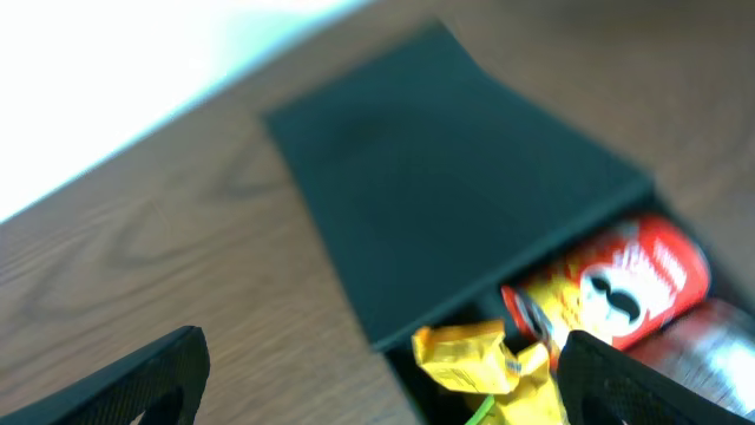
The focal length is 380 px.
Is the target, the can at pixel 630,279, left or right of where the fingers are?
right
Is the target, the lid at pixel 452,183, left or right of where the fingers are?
right
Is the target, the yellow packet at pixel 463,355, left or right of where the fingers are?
right
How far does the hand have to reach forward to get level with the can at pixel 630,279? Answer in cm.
11.5
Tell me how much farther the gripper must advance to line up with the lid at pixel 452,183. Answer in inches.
7.5
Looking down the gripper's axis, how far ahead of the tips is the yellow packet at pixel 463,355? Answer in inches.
3.7
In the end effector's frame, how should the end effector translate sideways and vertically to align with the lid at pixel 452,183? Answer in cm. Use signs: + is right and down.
[5.2, 3.2]
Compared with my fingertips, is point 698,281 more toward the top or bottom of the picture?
top
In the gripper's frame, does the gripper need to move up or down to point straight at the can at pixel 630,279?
down
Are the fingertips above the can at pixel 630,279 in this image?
no
